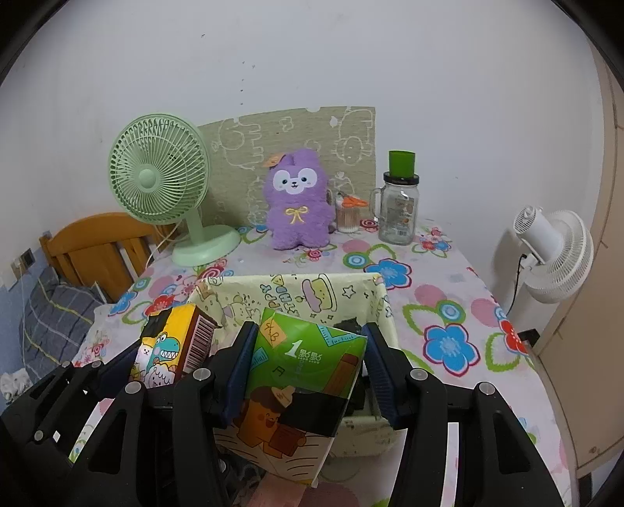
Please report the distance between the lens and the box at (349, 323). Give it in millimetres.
237
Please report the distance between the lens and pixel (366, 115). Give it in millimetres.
457
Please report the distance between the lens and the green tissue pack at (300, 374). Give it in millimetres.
95
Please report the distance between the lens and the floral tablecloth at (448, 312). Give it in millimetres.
304
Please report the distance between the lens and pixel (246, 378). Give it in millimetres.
94
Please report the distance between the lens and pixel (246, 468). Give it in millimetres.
152
